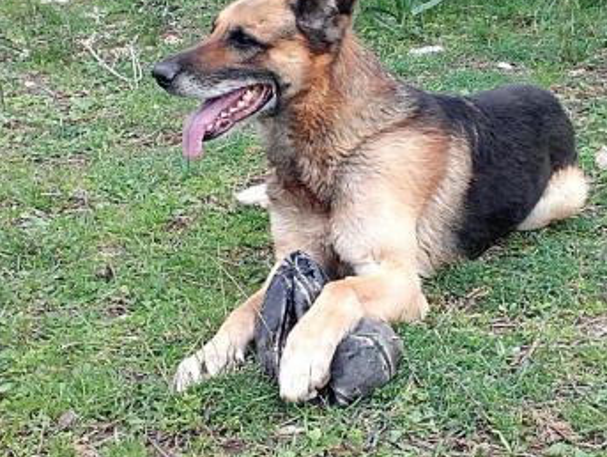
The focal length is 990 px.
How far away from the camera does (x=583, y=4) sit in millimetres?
7405

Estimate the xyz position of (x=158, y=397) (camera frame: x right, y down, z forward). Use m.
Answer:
(-0.42, 0.49, 2.99)

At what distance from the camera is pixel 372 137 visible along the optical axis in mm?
3495

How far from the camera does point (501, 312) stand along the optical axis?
3400mm

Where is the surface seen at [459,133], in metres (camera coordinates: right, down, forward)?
(0.60, -0.36, 3.75)

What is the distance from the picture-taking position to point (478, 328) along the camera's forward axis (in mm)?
3296

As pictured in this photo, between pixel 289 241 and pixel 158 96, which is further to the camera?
pixel 158 96

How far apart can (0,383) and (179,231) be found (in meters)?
1.28

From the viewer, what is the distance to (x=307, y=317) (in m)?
2.94

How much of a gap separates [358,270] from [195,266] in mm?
790

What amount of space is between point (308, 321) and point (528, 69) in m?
3.67

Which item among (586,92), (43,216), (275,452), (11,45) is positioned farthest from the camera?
(11,45)

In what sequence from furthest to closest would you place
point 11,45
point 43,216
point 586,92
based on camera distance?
point 11,45, point 586,92, point 43,216

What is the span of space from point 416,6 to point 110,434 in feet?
15.2

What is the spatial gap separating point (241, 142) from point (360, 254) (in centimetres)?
196

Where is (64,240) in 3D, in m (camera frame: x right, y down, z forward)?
(-0.94, 0.04, 4.07)

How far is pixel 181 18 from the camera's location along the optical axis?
7.37 m

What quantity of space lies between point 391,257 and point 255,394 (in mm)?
698

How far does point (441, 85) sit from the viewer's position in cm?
575

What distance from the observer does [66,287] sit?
371 centimetres

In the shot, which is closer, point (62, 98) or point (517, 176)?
point (517, 176)

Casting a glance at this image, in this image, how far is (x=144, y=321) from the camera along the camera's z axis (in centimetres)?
346

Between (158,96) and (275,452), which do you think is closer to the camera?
(275,452)
